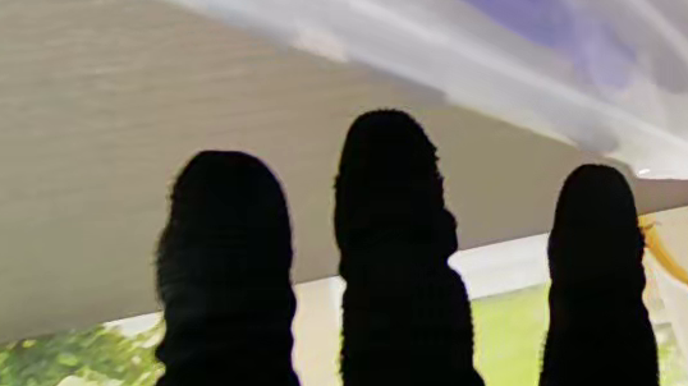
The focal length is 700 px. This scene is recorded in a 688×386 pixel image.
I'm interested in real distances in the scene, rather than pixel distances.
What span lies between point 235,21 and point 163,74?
0.03 meters

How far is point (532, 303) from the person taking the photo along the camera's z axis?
45.1 centimetres

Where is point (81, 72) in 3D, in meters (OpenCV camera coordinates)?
(-0.071, -0.035, 0.225)

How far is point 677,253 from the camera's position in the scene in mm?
448

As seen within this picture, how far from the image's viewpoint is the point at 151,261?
1.248 feet

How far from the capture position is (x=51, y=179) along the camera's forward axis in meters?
0.29

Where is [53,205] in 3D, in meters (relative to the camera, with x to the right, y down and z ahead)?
(-0.105, 0.003, 0.306)

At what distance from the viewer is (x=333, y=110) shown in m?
0.26

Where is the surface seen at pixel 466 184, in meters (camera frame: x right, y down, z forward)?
(0.060, -0.004, 0.345)

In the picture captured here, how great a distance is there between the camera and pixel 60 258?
1.186 feet

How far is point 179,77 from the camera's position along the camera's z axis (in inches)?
9.18

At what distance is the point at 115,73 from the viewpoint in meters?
0.23

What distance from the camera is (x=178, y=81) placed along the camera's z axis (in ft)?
0.77
